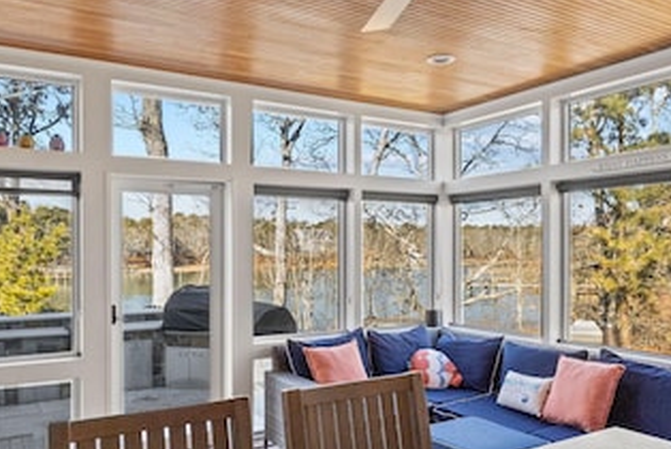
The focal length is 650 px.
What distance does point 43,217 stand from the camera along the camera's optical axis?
4.24 m

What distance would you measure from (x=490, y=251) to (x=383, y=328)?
1.13m

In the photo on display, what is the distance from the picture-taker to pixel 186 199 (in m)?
4.83

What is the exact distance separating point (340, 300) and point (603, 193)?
7.30ft

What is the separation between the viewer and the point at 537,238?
16.8ft

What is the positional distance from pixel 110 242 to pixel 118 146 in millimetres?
671

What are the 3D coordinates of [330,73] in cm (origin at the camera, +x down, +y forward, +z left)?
(-107, 467, 4)

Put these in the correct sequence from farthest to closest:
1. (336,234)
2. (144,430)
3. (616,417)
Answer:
(336,234)
(616,417)
(144,430)

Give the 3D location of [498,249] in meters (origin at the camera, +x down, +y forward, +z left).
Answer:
(0.22, 5.46, -1.38)

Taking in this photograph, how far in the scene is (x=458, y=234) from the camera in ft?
19.2

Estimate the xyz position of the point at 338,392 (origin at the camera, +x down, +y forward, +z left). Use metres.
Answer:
(0.48, 1.83, -0.01)

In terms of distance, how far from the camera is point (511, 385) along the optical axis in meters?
4.32

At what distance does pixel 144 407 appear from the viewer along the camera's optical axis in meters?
4.66

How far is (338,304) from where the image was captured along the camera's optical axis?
5.47 m

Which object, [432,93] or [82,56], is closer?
[82,56]

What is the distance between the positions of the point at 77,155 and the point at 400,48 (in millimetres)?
2210

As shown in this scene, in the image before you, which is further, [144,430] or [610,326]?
[610,326]

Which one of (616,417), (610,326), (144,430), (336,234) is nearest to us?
(144,430)

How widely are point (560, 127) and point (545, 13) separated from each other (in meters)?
1.55

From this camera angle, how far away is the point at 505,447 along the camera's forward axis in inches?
136

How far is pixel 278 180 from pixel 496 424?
2.44m

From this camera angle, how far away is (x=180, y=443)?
1.58 meters

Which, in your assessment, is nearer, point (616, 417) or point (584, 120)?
point (616, 417)
